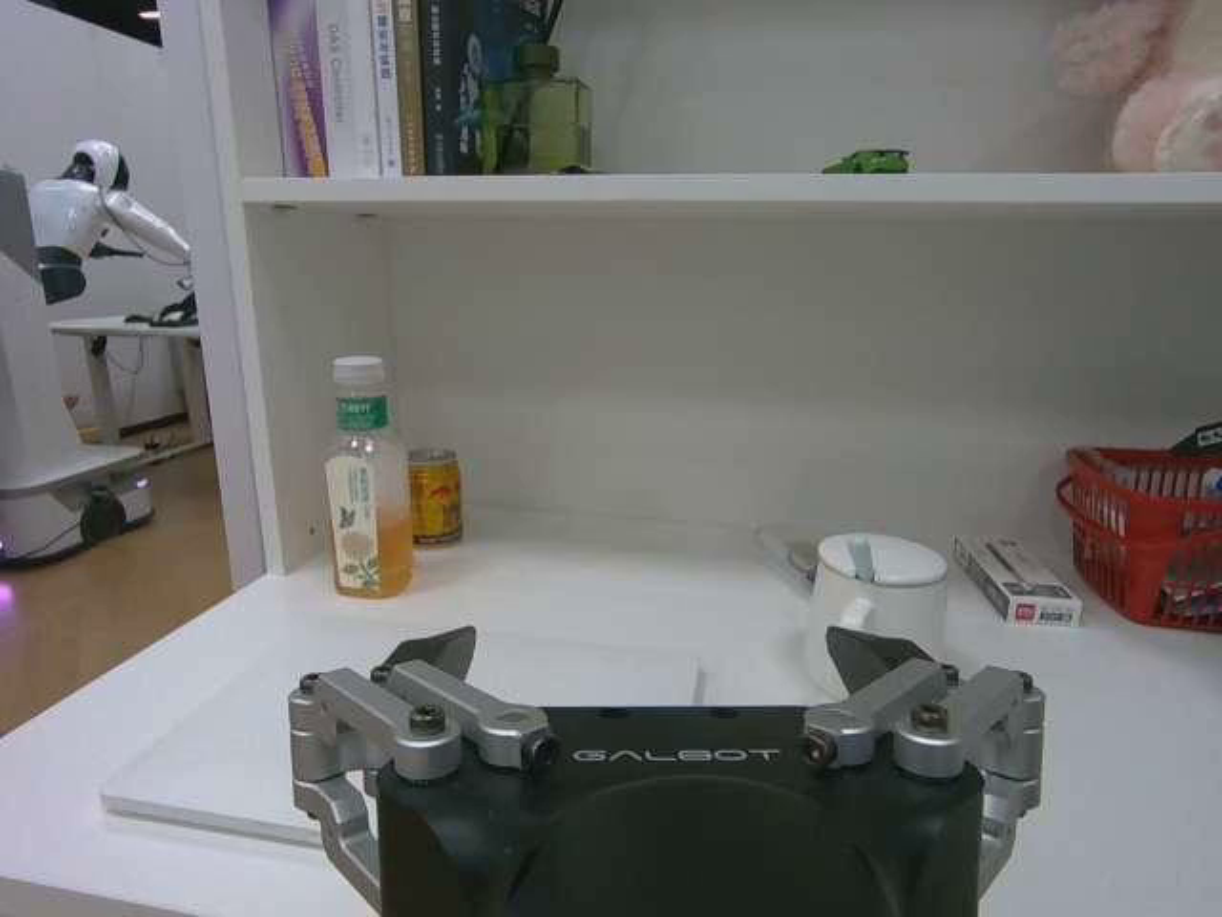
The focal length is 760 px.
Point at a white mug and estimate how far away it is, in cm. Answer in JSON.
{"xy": [879, 595], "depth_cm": 47.6}
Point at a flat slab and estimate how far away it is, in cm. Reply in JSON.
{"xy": [258, 744], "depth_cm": 43.4}
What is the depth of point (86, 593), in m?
2.33
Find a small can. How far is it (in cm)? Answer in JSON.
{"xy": [436, 497], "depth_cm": 74.3}
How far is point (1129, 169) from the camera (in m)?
0.54
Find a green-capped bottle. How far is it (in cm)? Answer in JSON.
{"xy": [367, 480], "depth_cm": 61.7}
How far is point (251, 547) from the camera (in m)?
0.98
